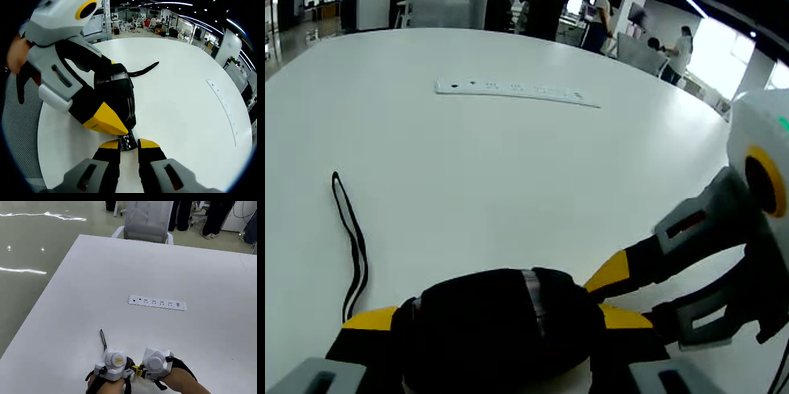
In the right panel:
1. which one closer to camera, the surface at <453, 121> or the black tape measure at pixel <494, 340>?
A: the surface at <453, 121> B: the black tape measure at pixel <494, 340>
B
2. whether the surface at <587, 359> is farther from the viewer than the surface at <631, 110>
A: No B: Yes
A
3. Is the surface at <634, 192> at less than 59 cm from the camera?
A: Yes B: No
A
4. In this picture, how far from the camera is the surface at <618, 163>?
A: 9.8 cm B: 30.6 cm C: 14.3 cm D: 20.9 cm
B
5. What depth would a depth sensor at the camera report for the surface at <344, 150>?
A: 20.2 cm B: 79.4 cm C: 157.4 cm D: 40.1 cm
A
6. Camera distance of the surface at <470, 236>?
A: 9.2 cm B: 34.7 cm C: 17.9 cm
C
